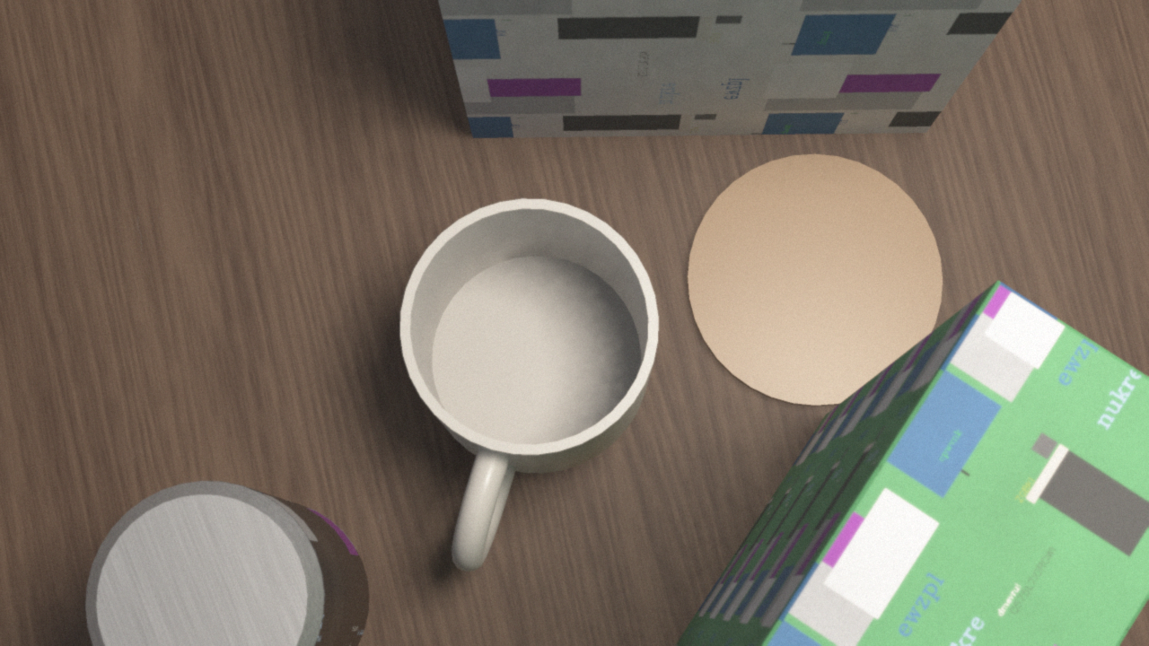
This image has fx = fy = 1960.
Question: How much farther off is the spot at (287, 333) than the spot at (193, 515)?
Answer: 13.0 centimeters

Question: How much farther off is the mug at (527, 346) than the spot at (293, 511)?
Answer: 10.1 centimeters

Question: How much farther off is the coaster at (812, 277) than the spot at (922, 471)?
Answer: 29.0 centimeters

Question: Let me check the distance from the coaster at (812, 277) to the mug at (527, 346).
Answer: 10.0 centimeters

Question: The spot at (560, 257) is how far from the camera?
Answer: 66.9 centimeters

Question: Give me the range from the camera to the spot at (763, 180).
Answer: 67.4 centimeters

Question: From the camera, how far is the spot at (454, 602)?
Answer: 65.9 centimeters

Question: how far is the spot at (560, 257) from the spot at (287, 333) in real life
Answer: 9.7 centimeters

